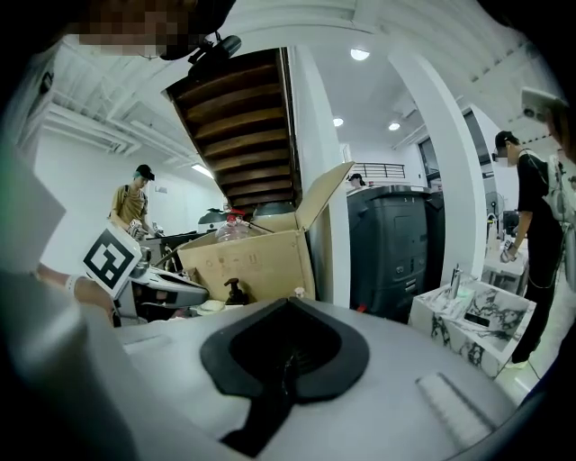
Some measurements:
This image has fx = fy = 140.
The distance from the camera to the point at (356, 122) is 421.1 centimetres.
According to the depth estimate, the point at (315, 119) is 63.0 centimetres from the camera.
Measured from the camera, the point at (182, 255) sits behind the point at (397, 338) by 43.7 centimetres.
